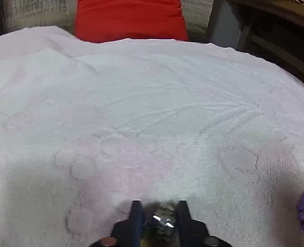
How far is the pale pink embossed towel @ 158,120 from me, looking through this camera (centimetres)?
Somewhere near 18.2cm.
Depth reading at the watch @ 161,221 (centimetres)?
The watch @ 161,221 sits about 10.0cm away.
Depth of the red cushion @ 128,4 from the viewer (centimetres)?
Depth: 55.3cm.
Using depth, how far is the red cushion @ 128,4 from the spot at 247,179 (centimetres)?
It comes to 64.1cm.
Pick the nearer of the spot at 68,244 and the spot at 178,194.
the spot at 68,244
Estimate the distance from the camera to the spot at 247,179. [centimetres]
Approximately 13.5cm.
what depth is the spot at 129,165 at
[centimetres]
Depth: 13.6cm.
